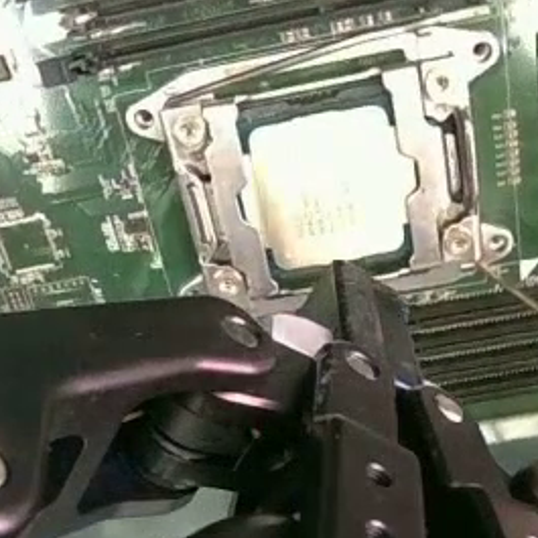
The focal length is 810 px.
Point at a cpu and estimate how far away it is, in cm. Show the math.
Location: (329, 193)
Opposite edges: (254, 199), (414, 174)
Size in the image = √((414 − 254)² + (199 − 174)²) = 162 px
True size ≈ 4.6 cm
Distance = focal length × true size ÷ size in the image = 810 × 4.6 ÷ 162 = 23.0 cm
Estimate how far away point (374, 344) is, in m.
0.137
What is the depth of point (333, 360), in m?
0.121
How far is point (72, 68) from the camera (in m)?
0.219
